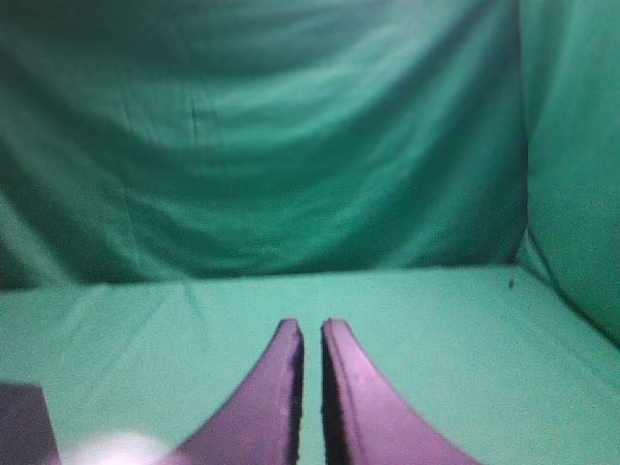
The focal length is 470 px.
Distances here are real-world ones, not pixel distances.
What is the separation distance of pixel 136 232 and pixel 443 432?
0.576 metres

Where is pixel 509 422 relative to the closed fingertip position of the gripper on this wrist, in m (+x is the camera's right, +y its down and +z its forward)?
(0.169, 0.152, 0.287)

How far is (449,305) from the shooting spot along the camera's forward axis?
619mm

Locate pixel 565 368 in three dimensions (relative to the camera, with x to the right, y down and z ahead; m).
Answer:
(0.249, 0.151, 0.471)

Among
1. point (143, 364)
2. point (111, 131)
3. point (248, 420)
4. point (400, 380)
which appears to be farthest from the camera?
point (111, 131)

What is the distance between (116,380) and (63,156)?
0.394 meters

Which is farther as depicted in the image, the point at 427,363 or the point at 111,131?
the point at 111,131

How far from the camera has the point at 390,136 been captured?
0.721 meters

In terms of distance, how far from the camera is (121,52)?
0.696 meters

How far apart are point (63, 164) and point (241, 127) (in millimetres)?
289

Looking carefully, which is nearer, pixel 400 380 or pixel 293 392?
pixel 293 392

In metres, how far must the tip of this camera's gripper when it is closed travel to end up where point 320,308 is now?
0.532

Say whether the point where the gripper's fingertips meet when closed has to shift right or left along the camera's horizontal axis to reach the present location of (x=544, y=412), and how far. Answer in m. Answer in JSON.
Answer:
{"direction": "right", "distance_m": 0.203}

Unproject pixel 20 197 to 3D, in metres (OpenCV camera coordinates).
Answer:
(-0.467, -0.029, 0.769)

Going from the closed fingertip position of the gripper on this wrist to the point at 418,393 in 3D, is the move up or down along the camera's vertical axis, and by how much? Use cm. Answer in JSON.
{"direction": "down", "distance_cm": 14.5}

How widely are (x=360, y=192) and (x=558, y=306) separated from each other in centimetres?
31.4

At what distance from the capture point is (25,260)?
798 mm

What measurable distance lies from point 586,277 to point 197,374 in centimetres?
45.7

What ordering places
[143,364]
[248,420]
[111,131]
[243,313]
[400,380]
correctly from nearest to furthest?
1. [248,420]
2. [400,380]
3. [143,364]
4. [243,313]
5. [111,131]

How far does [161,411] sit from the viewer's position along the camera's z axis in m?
0.465

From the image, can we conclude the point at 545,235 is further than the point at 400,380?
Yes

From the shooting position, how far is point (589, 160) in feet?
1.776

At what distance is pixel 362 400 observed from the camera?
79 mm

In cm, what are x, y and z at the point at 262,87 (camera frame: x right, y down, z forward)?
(-7.4, -18.9, 70.5)

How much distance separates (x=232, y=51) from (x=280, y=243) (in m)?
0.305

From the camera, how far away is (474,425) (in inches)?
16.07

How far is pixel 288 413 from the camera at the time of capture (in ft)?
0.250
